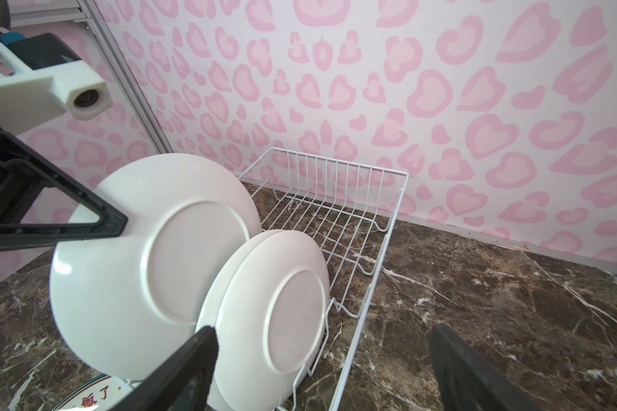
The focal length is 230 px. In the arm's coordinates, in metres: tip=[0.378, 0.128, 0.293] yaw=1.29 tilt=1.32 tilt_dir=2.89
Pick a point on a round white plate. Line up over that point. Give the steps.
Round white plate: at (130, 284)
Spot straight below the gripper: below the image
Gap right in the image ≈ -0.153 m
Gap up in the image ≈ 0.057 m
Image right, in the arm's axes = (cos(yaw), sin(yaw)) = (cos(1.29), sin(1.29)) = (0.277, 0.961)
Image up, in the arm's axes = (-sin(yaw), cos(yaw)) = (-0.961, 0.277)
Move = gap right * image right + gap up * image up = -0.153 * (0.277, 0.961) + 0.057 * (-0.961, 0.277) = (-0.097, -0.131) m
Target = tip + move = (0.378, 0.128) + (-0.097, -0.131) = (0.281, -0.003) m
Distance to move = sqrt((-0.097)^2 + (-0.131)^2) = 0.163 m
Lined up before moving (within 0.02 m)? 0.163 >= 0.02, so no
